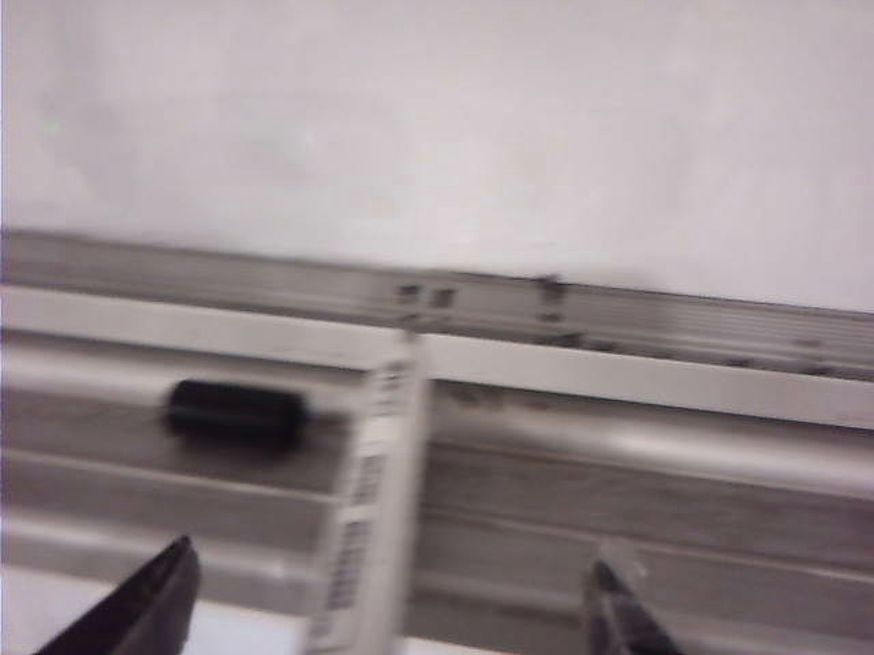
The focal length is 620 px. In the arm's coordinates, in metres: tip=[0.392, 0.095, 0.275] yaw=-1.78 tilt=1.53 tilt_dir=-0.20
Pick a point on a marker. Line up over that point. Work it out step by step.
Marker: at (370, 505)
Spot straight below the gripper: (393, 576)
Gap right in the picture ≈ -0.003 m
Gap up in the picture ≈ 0.006 m
Picture right, in the arm's axes = (cos(yaw), sin(yaw)) = (cos(-1.78), sin(-1.78)) = (-0.208, -0.978)
Picture up, in the arm's axes = (-sin(yaw), cos(yaw)) = (0.978, -0.208)
Move = gap right × picture right + gap up × picture up = -0.003 × (-0.208, -0.978) + 0.006 × (0.978, -0.208) = (0.006, 0.002) m
New position = tip + move = (0.392, 0.095) + (0.006, 0.002) = (0.398, 0.097) m
Distance to move = √(0.006² + 0.002²) = 0.006 m
Already lined up (within 0.02 m)? 0.006 < 0.02, so yes
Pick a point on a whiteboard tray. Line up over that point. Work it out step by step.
Whiteboard tray: at (656, 476)
Spot straight below the gripper: (393, 576)
Gap right in the picture ≈ 0.059 m
Gap up in the picture ≈ 0.038 m
Picture right, in the arm's axes = (cos(yaw), sin(yaw)) = (cos(-1.78), sin(-1.78)) = (-0.208, -0.978)
Picture up, in the arm's axes = (-sin(yaw), cos(yaw)) = (0.978, -0.208)
Move = gap right × picture right + gap up × picture up = 0.059 × (-0.208, -0.978) + 0.038 × (0.978, -0.208) = (0.025, -0.066) m
New position = tip + move = (0.392, 0.095) + (0.025, -0.066) = (0.417, 0.029) m
Distance to move = √(0.025² + (-0.066)²) = 0.071 m
Already lined up (within 0.02 m)? 0.071 ≥ 0.02, so no
